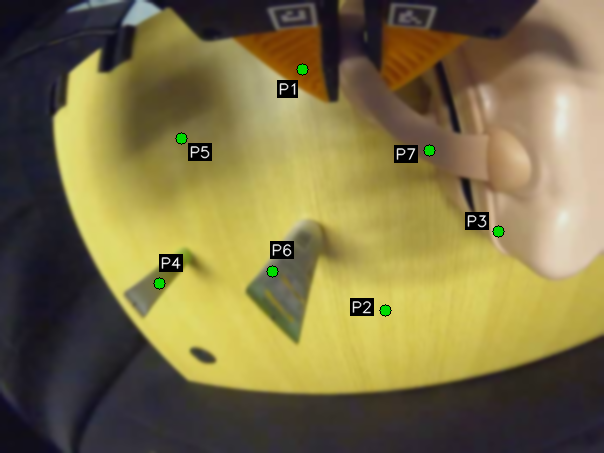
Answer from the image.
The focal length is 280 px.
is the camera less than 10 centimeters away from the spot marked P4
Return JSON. {"estimate": false}
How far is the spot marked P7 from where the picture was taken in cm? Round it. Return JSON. {"estimate_cm": 11}
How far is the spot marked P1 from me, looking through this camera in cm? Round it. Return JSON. {"estimate_cm": 10}
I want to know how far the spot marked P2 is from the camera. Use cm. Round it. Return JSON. {"estimate_cm": 33}
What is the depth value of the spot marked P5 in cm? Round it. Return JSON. {"estimate_cm": 28}
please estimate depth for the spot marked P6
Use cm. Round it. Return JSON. {"estimate_cm": 19}
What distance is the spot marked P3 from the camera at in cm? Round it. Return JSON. {"estimate_cm": 12}
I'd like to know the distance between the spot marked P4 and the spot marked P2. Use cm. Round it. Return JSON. {"estimate_cm": 28}
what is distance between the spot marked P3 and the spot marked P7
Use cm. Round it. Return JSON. {"estimate_cm": 7}
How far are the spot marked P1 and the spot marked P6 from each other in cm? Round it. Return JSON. {"estimate_cm": 14}
